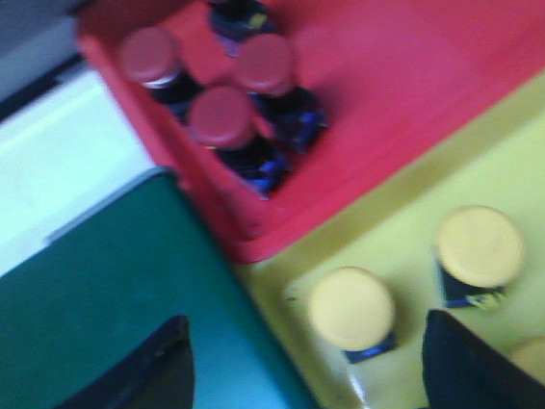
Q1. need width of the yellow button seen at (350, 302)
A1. ~0.038 m

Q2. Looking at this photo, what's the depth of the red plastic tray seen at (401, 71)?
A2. ~0.336 m

